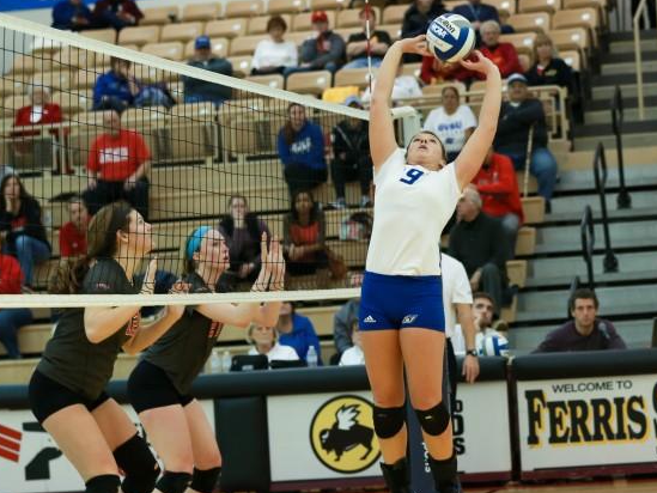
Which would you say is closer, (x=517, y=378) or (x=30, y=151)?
(x=517, y=378)

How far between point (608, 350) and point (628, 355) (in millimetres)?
318

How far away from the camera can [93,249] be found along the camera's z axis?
22.5 feet

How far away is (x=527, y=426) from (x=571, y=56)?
298 inches

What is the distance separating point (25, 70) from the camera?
1942 centimetres

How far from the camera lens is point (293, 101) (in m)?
8.14

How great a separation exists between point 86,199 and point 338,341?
2.70 m

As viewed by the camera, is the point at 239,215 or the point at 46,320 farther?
the point at 46,320

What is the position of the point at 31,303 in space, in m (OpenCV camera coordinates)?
(-1.28, 0.25, 6.20)

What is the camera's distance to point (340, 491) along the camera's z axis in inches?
476

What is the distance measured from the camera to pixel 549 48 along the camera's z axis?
662 inches

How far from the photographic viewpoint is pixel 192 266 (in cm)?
775

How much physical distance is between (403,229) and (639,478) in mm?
5918

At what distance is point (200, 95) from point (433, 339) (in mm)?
12976

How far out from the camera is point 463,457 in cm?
1158

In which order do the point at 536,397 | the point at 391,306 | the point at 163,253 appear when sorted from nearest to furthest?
1. the point at 391,306
2. the point at 536,397
3. the point at 163,253

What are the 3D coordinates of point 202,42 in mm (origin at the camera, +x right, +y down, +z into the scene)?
(-1590, -2592, 18168)

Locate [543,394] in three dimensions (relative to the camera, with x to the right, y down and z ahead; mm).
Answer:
(1759, 1209, 11458)

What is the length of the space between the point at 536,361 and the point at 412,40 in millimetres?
5192

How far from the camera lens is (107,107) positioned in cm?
1569

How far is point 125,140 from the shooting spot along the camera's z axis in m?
14.4

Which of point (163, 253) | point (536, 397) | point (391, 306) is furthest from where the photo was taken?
point (163, 253)
